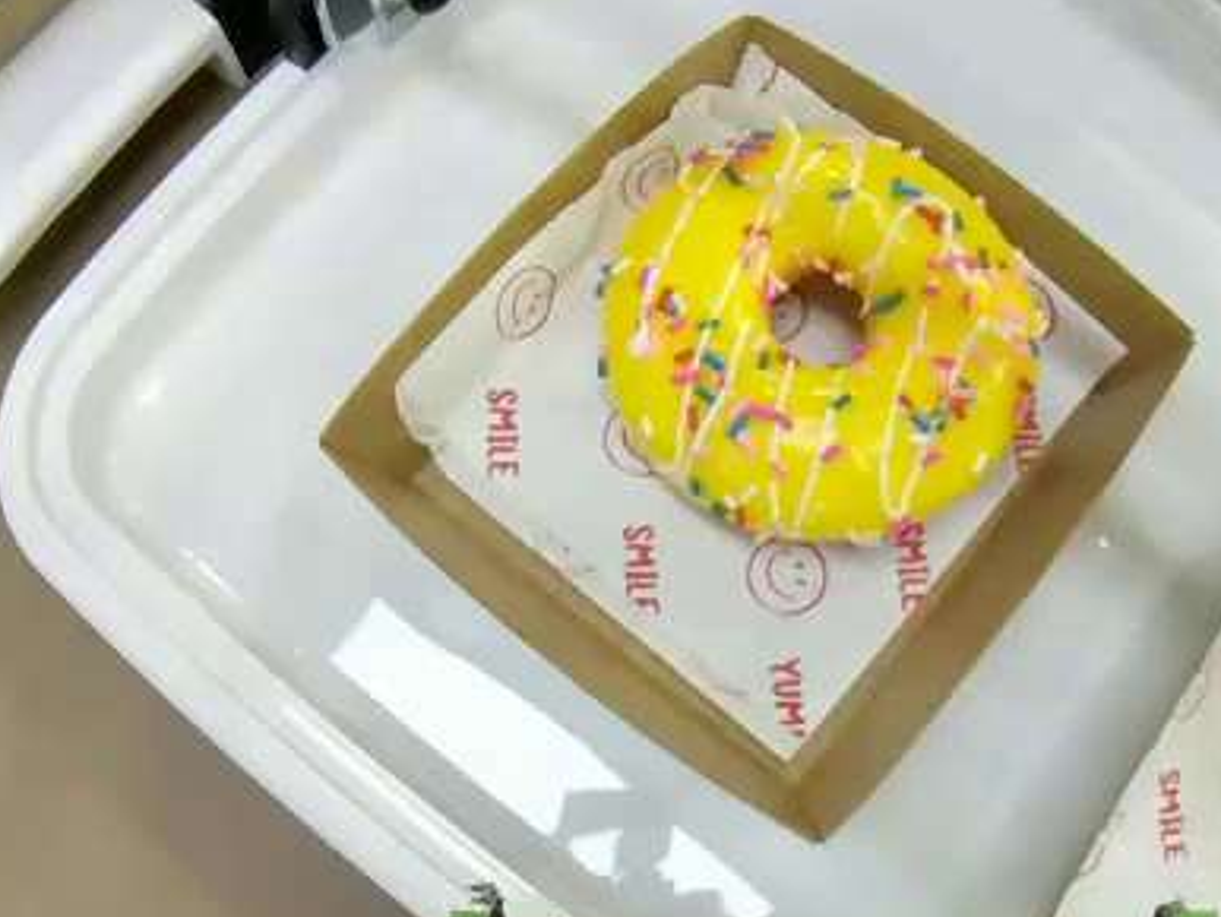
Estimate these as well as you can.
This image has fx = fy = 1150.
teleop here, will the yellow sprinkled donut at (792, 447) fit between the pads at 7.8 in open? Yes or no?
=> yes
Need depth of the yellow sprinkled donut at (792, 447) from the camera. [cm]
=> Roughly 22.4 cm from the viewpoint.
